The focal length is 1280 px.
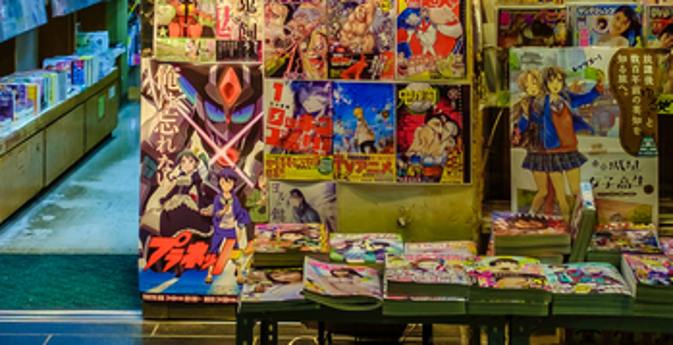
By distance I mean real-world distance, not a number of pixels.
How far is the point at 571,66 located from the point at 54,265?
8.76ft

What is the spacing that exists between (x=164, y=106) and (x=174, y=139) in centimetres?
13

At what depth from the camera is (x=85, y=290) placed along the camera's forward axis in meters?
5.31

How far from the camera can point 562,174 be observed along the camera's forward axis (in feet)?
13.7

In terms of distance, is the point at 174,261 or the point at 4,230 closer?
the point at 174,261

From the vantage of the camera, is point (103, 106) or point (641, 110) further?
point (103, 106)

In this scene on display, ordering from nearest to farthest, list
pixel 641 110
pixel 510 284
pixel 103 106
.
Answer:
1. pixel 510 284
2. pixel 641 110
3. pixel 103 106

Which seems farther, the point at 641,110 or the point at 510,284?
the point at 641,110

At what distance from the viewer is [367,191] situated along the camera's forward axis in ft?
14.9

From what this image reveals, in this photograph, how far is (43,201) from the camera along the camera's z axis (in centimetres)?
702

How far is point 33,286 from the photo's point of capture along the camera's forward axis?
5373mm

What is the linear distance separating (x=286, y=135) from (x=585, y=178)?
1058 mm

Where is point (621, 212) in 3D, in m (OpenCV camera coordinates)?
(0.93, 0.13, 4.19)

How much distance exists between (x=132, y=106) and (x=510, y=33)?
651 cm

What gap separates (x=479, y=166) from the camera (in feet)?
14.6

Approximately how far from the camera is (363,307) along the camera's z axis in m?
3.26

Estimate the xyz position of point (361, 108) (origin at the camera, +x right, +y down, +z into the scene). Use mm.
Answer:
(87, -221, 4436)

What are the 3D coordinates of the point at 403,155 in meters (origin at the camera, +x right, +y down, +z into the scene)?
(0.24, -0.06, 4.46)

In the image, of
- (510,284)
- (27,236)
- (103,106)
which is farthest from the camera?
(103,106)

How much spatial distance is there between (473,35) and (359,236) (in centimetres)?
94

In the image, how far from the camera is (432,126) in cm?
444

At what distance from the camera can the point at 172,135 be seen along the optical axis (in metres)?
4.75

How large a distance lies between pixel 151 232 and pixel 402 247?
56.9 inches
